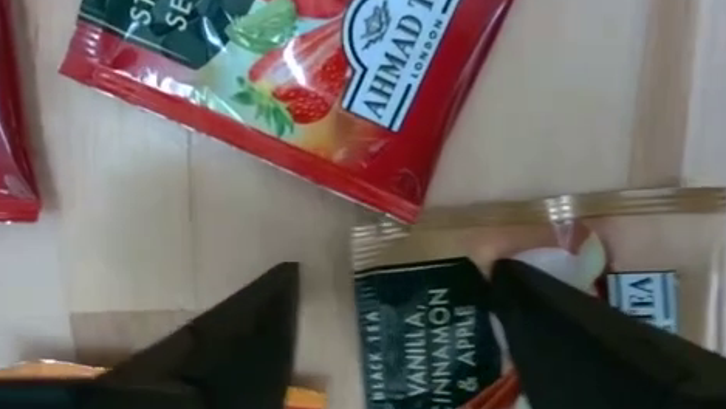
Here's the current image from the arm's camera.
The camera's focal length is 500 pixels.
Input: please estimate depth for the beige sachet at pixel (424, 357)
Output: 3.8 inches
Input: how far between the spot at pixel (322, 225) and the spot at pixel (514, 282)
Output: 1.4 inches
Input: Report the point-to-point distance between the beige sachet at pixel (424, 357) and the spot at pixel (671, 188).
Output: 2.1 inches
Input: How far is the spot at pixel (237, 126) away from the spot at pixel (414, 158)?
Output: 1.2 inches
Input: Depth of the spot at pixel (311, 68) from the viewer?
Output: 3.2 inches
